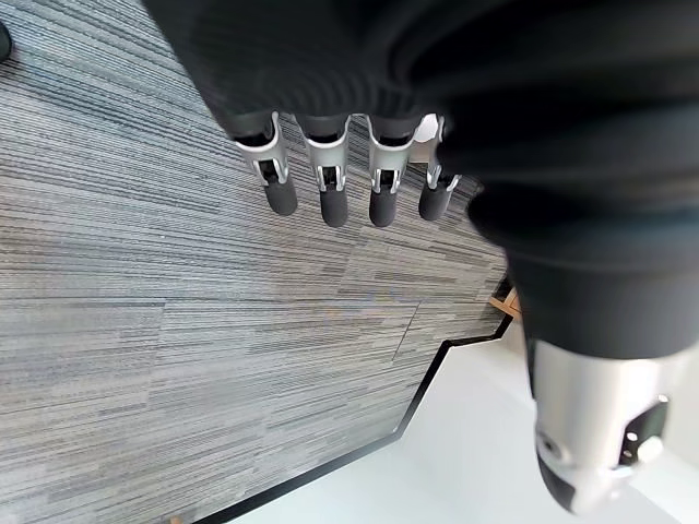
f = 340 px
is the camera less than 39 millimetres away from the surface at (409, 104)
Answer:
No.
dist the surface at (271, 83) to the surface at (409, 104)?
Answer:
approx 2.9 centimetres
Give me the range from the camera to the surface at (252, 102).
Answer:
Somewhere near 7.8 centimetres.
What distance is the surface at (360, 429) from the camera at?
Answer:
Depth: 151.6 centimetres.
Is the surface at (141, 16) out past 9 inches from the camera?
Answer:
Yes.
